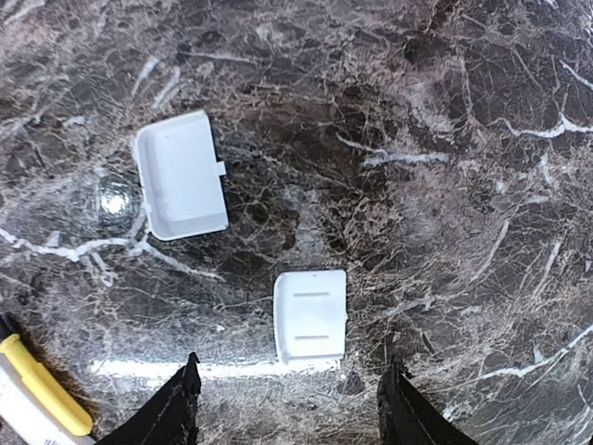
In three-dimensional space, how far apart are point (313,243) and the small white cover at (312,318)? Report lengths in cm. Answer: 3.7 cm
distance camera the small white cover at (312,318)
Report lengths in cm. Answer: The camera is 15.0 cm from the small white cover at (312,318).
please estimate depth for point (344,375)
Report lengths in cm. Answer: The camera is 15.9 cm from point (344,375).
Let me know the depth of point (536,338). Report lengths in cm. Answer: It's roughly 16.2 cm from the lens.
